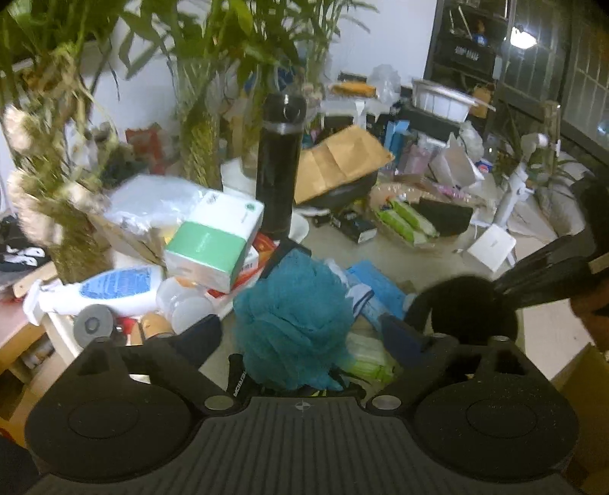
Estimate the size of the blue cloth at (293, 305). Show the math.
Actual span ≈ 12.8 cm
Opposite edges: (293, 249), (293, 390)
Apparent span = 390 - 249 = 141 px
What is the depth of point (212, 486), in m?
0.03
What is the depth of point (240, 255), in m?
0.32
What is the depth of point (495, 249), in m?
0.48
